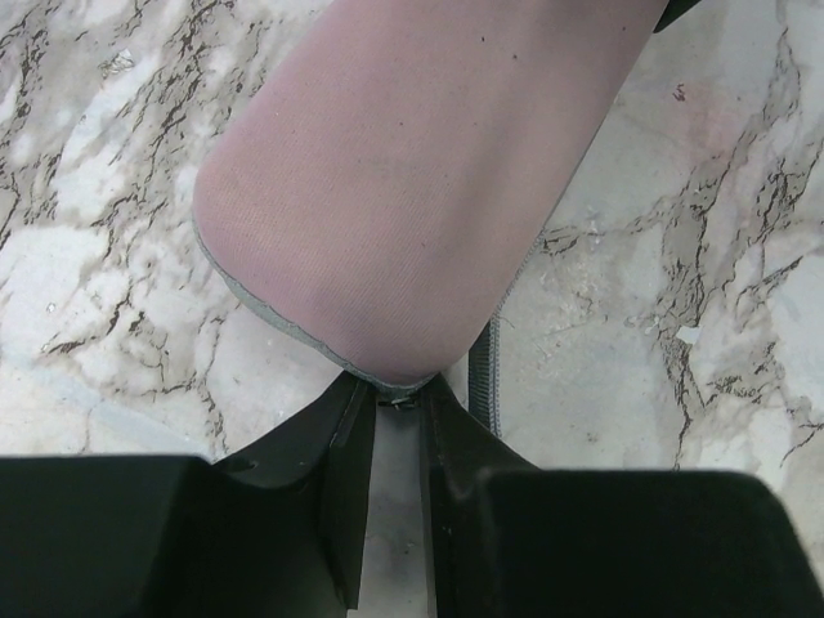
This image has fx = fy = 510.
The side-to-side move that centers the gripper on the umbrella seen at (x=412, y=168) is 0.6 centimeters to the right.
The along-axis distance from the fingertips to the umbrella seen at (x=412, y=168) works out to 0.6 centimeters.
The left-right offset of the grey strap seen at (x=483, y=374) with respect to the end effector is 2.7 centimeters to the right.
